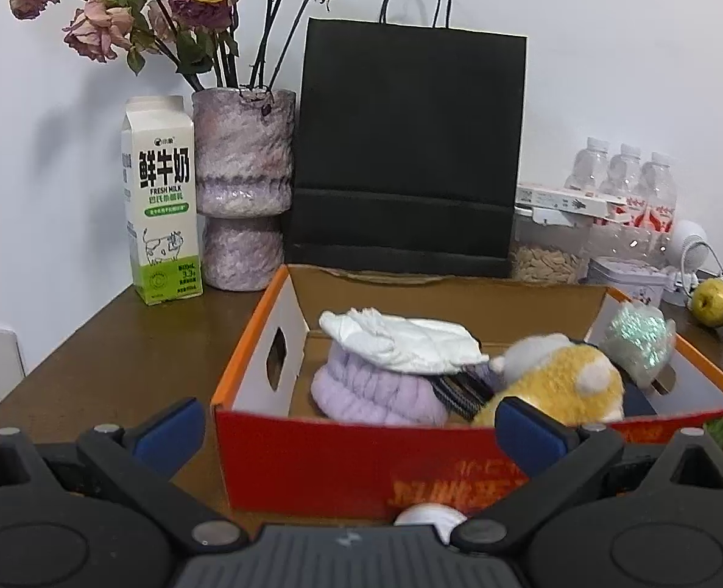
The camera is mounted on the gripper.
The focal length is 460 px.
Is the white cloth @ <402, 343> nearer the camera than the milk carton @ <162, 200> is?
a) No b) Yes
b) Yes
Compute the depth of the black paper bag @ <408, 145> in camera coordinates.
a) 87 centimetres b) 26 centimetres c) 15 centimetres d) 48 centimetres
d) 48 centimetres
Guess how far the spot at pixel <589, 236> is from the lens.
a) 121 centimetres b) 58 centimetres
b) 58 centimetres
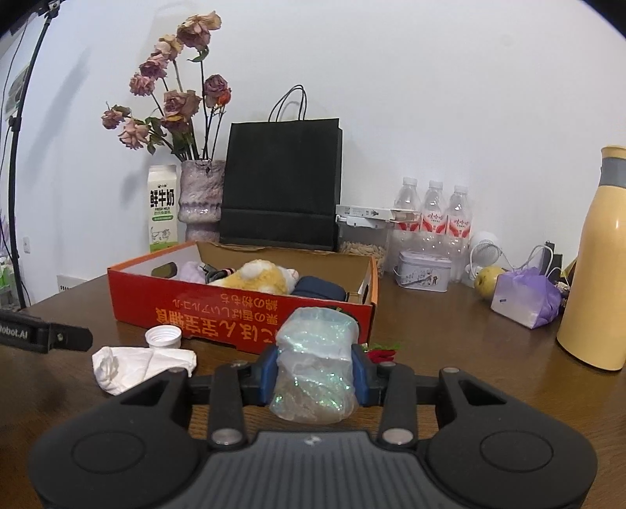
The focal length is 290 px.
Is the box @ <235, 313> nearer the camera than the tissue @ <137, 366> is?
a) Yes b) No
b) No
Compute the depth of the tin @ <423, 272> in camera coordinates.
a) 54 centimetres b) 110 centimetres
a) 54 centimetres
Guess how far the purple pouch @ <526, 300> is from the lens.
a) 18 centimetres b) 80 centimetres c) 38 centimetres
c) 38 centimetres
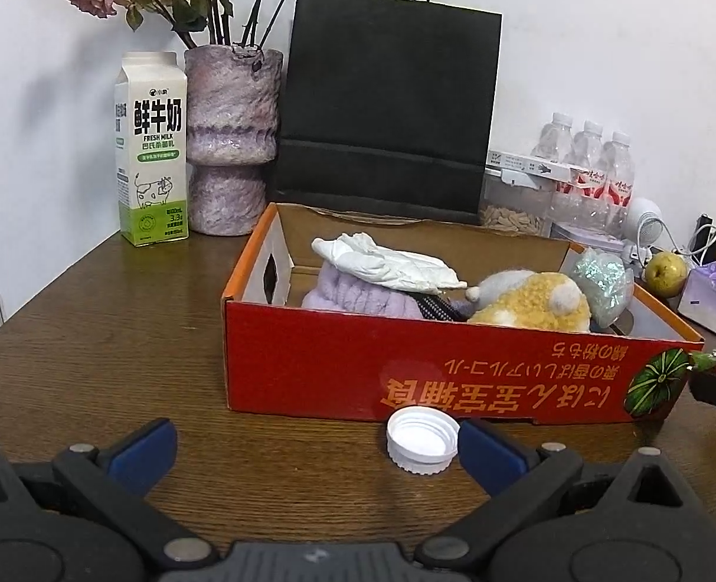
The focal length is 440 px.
Is the white glove @ <388, 264> nearer the camera than the yellow-green apple @ <666, 271> is?
a) No b) Yes
b) Yes
Compute the depth of the white screw cap @ <422, 440> in camera coordinates.
a) 21 centimetres b) 74 centimetres c) 12 centimetres d) 40 centimetres
a) 21 centimetres
Guess how far the shiny pale green bag @ <600, 273> is from the lens.
a) 18 centimetres b) 32 centimetres
b) 32 centimetres
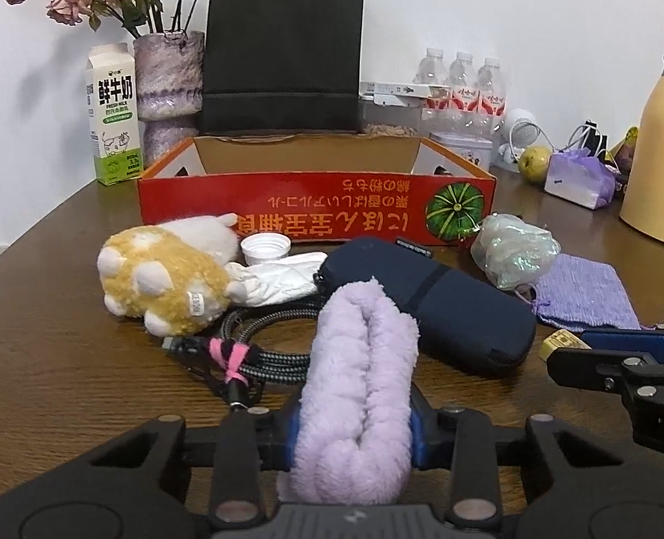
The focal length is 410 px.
Is the red box @ <315, 202> nearer the camera than the fluffy lilac headband @ <362, 365> is?
a) Yes b) No
b) No
Compute the depth of the carton @ <112, 123> in camera coordinates.
a) 54 centimetres b) 31 centimetres c) 18 centimetres
a) 54 centimetres
Guess how far the spot at pixel <242, 232> is from the lens.
a) 17 centimetres b) 35 centimetres
b) 35 centimetres
